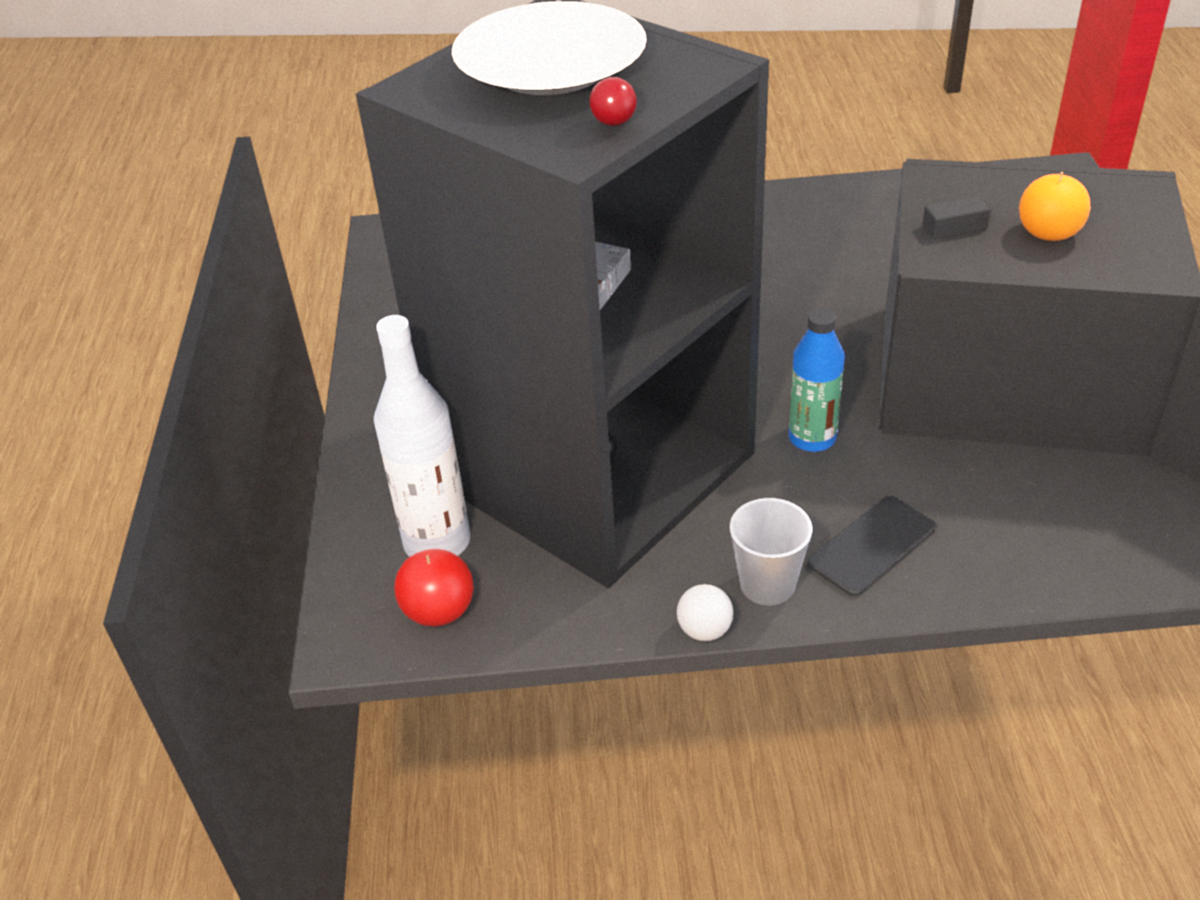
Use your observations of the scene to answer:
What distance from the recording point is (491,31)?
121.2cm

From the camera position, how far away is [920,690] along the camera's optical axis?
7.415 feet

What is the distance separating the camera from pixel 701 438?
4.960 ft

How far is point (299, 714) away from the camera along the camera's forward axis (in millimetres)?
1840

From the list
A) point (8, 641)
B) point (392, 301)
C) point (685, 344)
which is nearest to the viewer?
point (685, 344)

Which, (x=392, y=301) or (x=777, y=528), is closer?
(x=777, y=528)

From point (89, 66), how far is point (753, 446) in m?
3.611

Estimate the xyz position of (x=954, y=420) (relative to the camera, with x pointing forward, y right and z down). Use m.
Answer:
(1.490, 0.413, -0.034)

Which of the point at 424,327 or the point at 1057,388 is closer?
the point at 424,327

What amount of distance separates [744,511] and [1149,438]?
1.634ft

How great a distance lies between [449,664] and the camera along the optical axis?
1305 mm

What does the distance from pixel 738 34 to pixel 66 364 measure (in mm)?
2373

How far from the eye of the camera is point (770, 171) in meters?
3.565

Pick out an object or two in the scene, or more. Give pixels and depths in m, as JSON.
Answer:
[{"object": "cup", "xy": [769, 537], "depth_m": 1.356}, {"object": "plate", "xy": [549, 46], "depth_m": 1.210}]

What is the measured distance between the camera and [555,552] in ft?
4.600

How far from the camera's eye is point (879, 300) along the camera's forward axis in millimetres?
1716

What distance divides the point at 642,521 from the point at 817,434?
23.9 centimetres

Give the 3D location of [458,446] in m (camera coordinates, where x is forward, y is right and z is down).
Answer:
(1.415, -0.157, -0.004)
